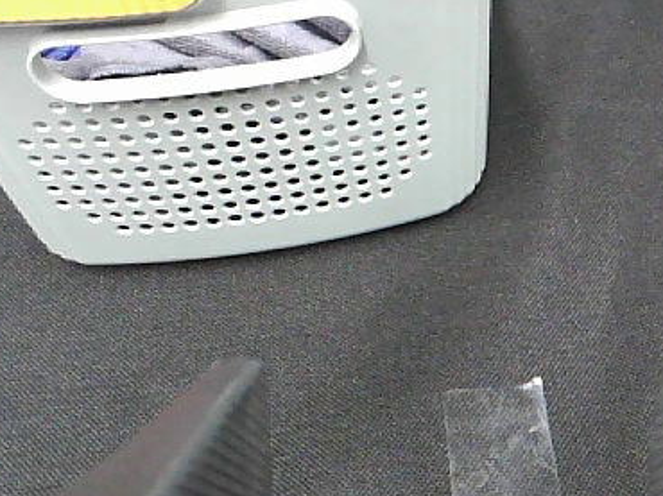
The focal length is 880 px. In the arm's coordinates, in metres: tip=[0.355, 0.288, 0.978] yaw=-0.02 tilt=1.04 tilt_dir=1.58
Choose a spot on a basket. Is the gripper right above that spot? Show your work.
Basket: at (350, 138)
Spot straight below the gripper: below the image
Gap right in the image ≈ -0.052 m
Gap up in the image ≈ 0.210 m
Image right, in the arm's axes = (cos(yaw), sin(yaw)) = (cos(-0.02), sin(-0.02)) = (1.000, -0.020)
Image up, in the arm's axes = (-sin(yaw), cos(yaw)) = (0.020, 1.000)
Move = gap right × image right + gap up × image up = -0.052 × (1.000, -0.020) + 0.210 × (0.020, 1.000) = (-0.048, 0.211) m
New position = tip + move = (0.355, 0.288) + (-0.048, 0.211) = (0.307, 0.499) m
Length of the move = √((-0.048)² + 0.211²) = 0.216 m
Lined up (within 0.02 m)? 0.216 ≥ 0.02, so no
